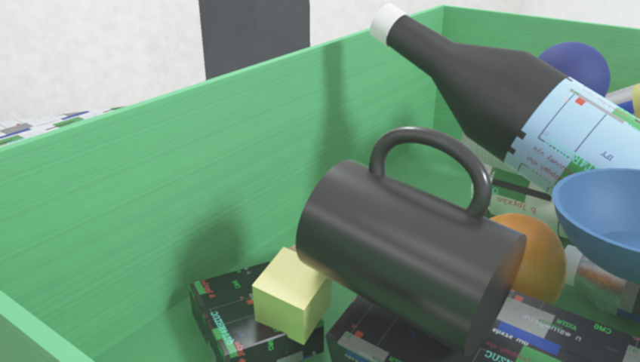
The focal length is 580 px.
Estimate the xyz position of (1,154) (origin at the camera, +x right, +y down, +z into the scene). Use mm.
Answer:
(-172, -15, 313)

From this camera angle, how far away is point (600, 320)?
43.9cm

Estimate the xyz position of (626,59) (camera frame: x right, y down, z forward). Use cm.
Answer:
(31.2, -12.3, 58.8)

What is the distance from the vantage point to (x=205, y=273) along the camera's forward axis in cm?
47.5

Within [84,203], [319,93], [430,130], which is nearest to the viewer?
[430,130]

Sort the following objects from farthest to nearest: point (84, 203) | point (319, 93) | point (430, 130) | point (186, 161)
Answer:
point (319, 93) → point (186, 161) → point (84, 203) → point (430, 130)

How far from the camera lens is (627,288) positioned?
1.366ft

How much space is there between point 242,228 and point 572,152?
0.875 ft

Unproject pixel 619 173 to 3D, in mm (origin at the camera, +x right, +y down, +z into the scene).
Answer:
(188, -5, 363)

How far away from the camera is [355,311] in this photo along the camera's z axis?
378 mm

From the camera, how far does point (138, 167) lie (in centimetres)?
39.0

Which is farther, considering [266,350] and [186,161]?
[186,161]

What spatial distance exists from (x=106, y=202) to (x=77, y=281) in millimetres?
55

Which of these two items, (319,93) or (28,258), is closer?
(28,258)

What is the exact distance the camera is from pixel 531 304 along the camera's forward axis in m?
0.361

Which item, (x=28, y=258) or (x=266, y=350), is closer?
(x=28, y=258)

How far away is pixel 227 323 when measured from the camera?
393 millimetres

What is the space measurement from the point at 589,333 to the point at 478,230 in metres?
0.103

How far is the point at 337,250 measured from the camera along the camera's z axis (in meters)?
0.329

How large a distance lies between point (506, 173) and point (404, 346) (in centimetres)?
24.2

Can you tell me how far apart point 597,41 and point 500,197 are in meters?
0.208

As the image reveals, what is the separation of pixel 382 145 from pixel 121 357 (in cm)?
23.7

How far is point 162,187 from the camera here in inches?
16.21
